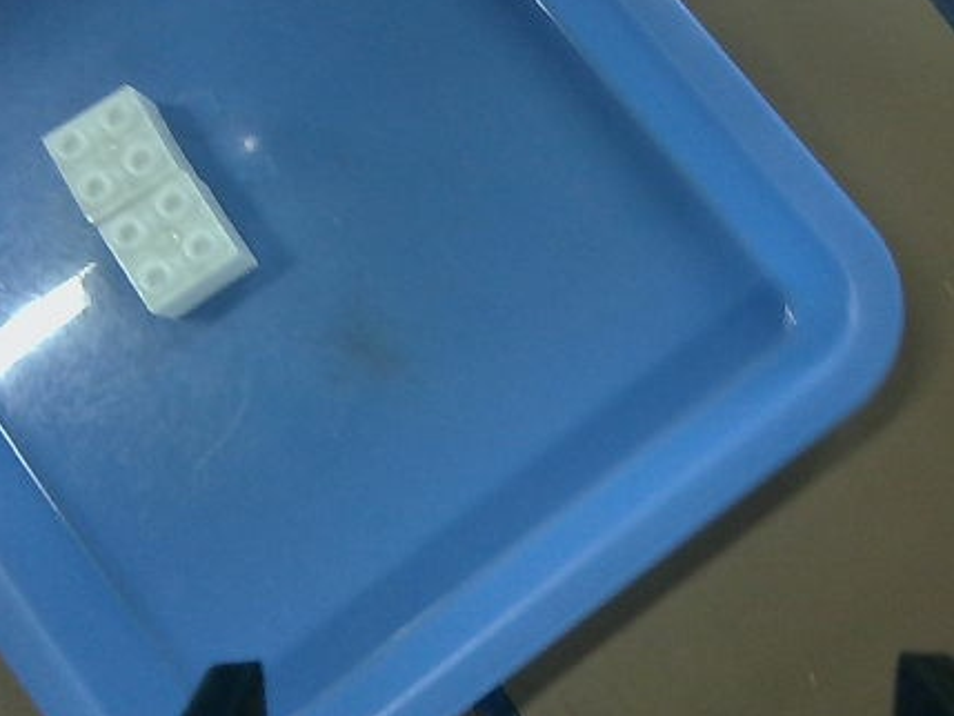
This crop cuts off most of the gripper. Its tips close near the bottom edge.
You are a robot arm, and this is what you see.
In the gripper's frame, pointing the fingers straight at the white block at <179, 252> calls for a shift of 108 millimeters to the left and 58 millimeters up.
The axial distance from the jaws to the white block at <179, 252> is 156 millimeters.
